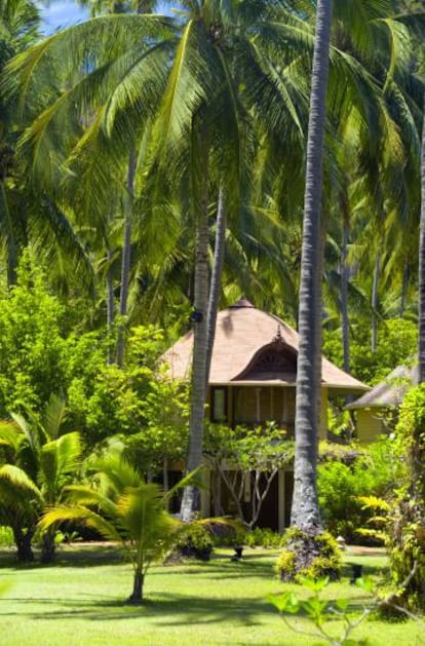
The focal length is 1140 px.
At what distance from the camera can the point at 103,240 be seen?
30312mm

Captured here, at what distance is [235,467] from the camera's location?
29.0 metres

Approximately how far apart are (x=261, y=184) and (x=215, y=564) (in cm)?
790

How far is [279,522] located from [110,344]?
7.49 meters

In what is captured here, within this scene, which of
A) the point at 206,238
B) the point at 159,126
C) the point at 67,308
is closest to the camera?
the point at 159,126

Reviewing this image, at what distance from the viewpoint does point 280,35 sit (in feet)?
68.5

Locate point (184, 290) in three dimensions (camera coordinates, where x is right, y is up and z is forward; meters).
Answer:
(-0.98, 1.14, 39.66)

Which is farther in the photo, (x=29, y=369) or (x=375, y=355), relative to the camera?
(x=375, y=355)

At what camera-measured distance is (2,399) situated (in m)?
24.2

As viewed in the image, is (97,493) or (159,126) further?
(159,126)

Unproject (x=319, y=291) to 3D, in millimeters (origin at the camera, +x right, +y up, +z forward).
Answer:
(1944, 577, 20688)

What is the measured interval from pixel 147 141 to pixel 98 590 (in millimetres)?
10412

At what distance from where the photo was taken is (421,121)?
2580 cm

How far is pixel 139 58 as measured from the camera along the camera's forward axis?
20812 millimetres

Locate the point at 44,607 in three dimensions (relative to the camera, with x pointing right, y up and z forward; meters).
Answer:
(-2.06, -3.49, 14.01)

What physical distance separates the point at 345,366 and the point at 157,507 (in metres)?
25.0

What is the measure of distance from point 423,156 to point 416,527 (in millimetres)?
5984

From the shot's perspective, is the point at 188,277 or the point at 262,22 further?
the point at 188,277

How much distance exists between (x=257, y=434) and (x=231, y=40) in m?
11.9

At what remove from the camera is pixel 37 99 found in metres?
25.4

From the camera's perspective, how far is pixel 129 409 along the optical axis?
2603cm

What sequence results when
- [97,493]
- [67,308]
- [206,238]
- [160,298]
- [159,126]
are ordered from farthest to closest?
1. [160,298]
2. [67,308]
3. [206,238]
4. [159,126]
5. [97,493]

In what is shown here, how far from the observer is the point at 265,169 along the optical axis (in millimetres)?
22672
